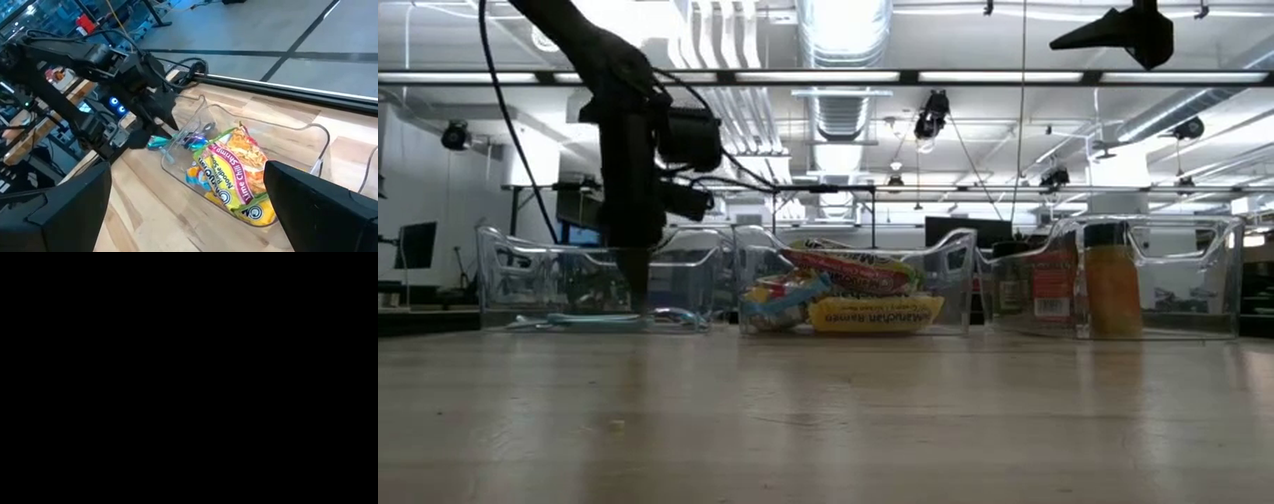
lateral delta fingertips to the snack packets at x=235, y=180 -> Right 8.9 cm
Would the gripper still be short of the snack packets at x=235, y=180 after advancing 10 cm in the direction it points? Answer yes or no. -> Yes
